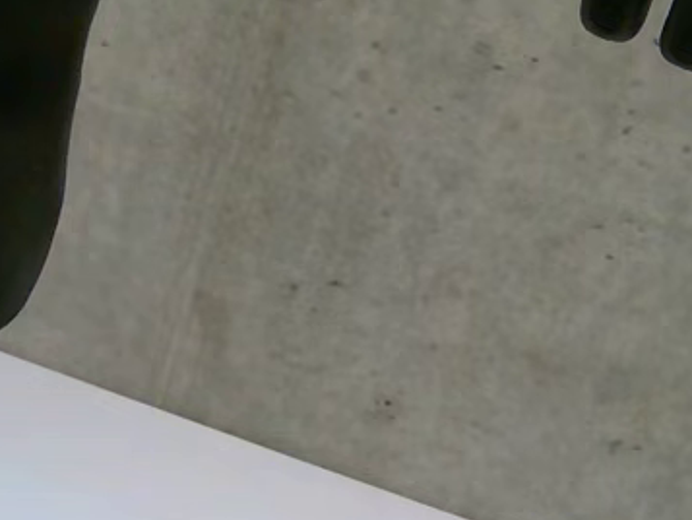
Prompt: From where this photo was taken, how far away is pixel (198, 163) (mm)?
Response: The range from the camera to pixel (198, 163) is 711 millimetres.

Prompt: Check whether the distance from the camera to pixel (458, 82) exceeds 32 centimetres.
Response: yes

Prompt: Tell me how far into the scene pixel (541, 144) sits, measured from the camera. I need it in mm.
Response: Pixel (541, 144) is at a depth of 639 millimetres.

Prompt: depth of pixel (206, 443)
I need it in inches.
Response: The distance between the lens and pixel (206, 443) is 27.5 inches.

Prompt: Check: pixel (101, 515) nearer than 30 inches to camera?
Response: yes

